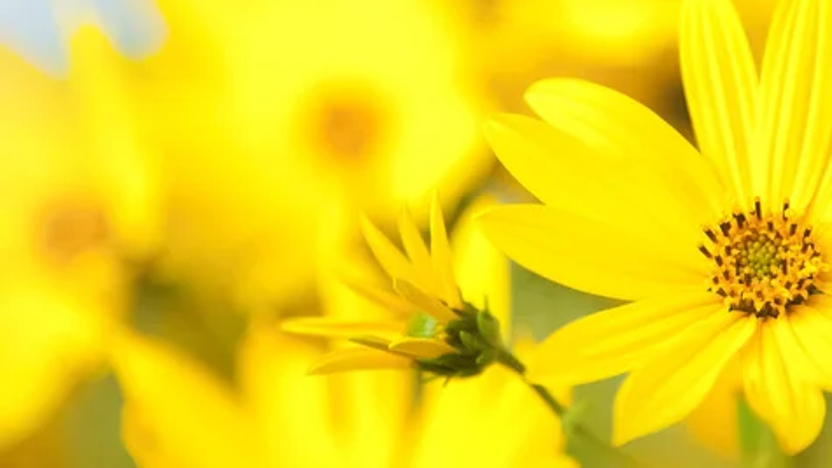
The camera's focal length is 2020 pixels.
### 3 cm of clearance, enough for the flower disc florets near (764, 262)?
yes

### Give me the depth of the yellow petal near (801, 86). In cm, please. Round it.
approximately 27 cm

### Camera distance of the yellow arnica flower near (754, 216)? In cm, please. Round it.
approximately 26 cm

